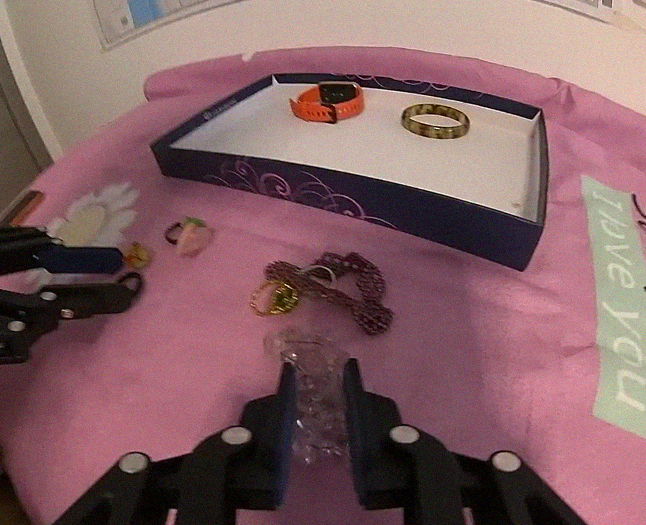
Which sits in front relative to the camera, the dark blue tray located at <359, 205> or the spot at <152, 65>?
The dark blue tray located at <359, 205>
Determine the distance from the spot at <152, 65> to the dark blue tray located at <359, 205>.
654 millimetres
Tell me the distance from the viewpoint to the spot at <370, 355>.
135 millimetres
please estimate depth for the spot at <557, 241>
166 millimetres
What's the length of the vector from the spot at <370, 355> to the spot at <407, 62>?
363 millimetres
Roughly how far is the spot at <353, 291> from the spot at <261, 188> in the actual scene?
104 millimetres
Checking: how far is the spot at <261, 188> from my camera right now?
221 millimetres
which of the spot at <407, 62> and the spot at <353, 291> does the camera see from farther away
The spot at <407, 62>
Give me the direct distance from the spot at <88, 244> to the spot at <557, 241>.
337 millimetres
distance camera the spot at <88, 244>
224 millimetres
